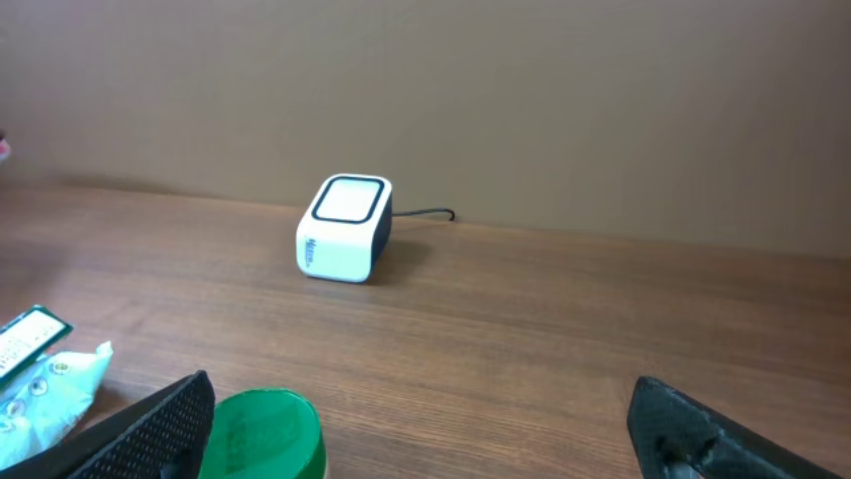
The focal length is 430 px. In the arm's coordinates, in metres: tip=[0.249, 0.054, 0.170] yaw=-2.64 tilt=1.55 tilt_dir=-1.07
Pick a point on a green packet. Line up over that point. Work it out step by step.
Green packet: at (33, 331)
Spot straight below the gripper: below the image
Gap right in the image ≈ -0.278 m
Gap up in the image ≈ 0.174 m
Image right, in the arm's axes = (cos(yaw), sin(yaw)) = (cos(-2.64), sin(-2.64)) = (-0.877, -0.481)
Image up, in the arm's axes = (-sin(yaw), cos(yaw)) = (0.481, -0.877)
Move = gap right × image right + gap up × image up = -0.278 × (-0.877, -0.481) + 0.174 × (0.481, -0.877) = (0.328, -0.019) m
New position = tip + move = (0.249, 0.054) + (0.328, -0.019) = (0.577, 0.035) m
Length of the move = √(0.328² + (-0.019)²) = 0.329 m
Lined up before the move (within 0.02 m)? 0.329 ≥ 0.02, so no
